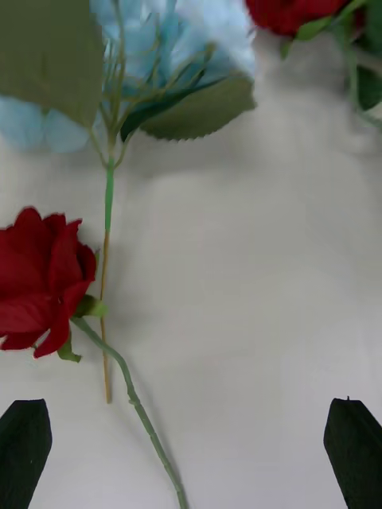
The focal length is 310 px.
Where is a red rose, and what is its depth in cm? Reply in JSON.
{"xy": [40, 290], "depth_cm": 16.5}
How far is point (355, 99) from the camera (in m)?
0.23
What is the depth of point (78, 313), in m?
0.19
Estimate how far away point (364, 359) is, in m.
0.29
